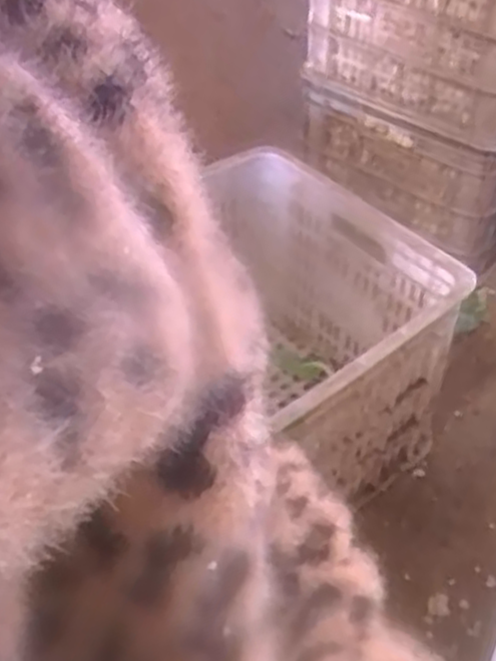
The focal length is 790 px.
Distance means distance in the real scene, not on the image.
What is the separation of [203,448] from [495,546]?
0.829m

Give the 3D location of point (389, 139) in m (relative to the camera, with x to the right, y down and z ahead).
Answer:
(0.217, -0.294, 1.173)

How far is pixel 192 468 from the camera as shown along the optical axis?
0.168m

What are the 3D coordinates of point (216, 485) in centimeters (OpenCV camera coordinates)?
(-0.6, 3.2, 17.1)

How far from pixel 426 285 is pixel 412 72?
37.7cm

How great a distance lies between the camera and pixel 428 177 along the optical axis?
1.163m

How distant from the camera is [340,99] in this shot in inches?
47.27

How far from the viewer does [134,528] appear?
0.170m

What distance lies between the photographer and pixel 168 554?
174 millimetres

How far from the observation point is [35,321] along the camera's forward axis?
0.416 feet

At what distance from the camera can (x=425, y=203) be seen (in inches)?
47.00

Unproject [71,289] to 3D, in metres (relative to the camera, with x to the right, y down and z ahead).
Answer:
(-0.028, -0.007, 0.131)

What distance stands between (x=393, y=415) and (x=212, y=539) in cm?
71.5

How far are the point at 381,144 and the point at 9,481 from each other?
1.145m

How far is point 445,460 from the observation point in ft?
3.354

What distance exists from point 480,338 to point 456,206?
0.206 m

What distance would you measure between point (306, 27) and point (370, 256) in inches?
17.60

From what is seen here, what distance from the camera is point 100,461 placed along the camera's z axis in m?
0.123
